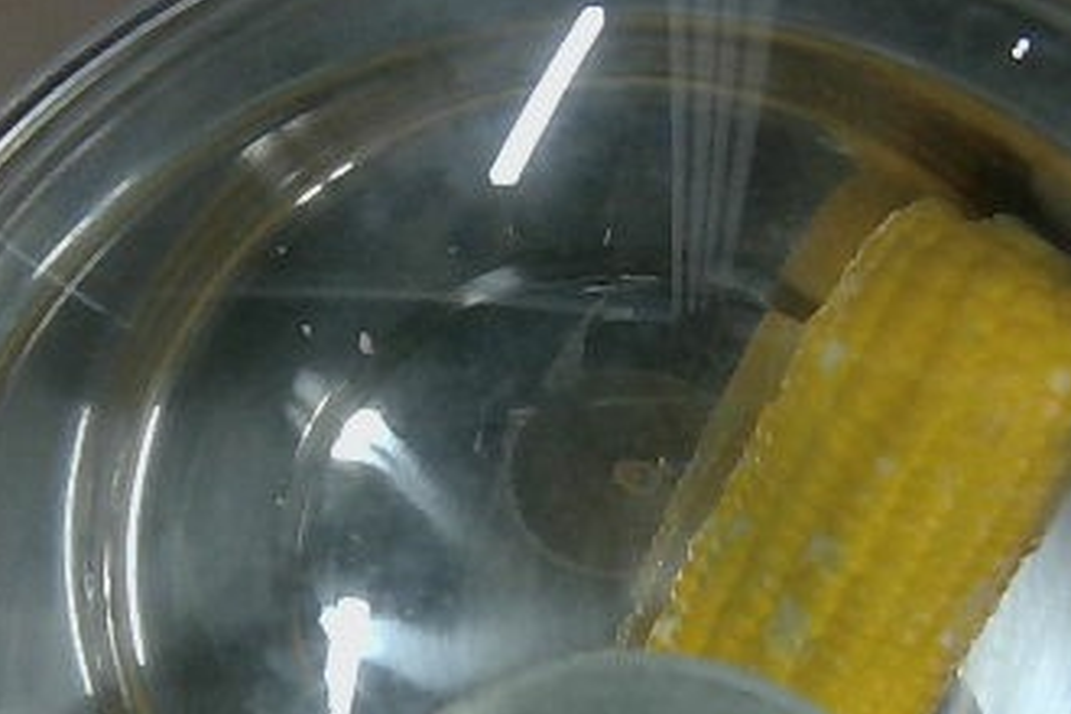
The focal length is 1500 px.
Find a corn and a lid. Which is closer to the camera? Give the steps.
Corn: at (952, 387), depth ≈ 22.7 cm
Lid: at (261, 410), depth ≈ 27.9 cm
Comparison: 22.7 < 27.9
Closer: corn
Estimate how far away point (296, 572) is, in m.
0.29
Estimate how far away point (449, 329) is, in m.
0.28
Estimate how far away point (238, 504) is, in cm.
28.3
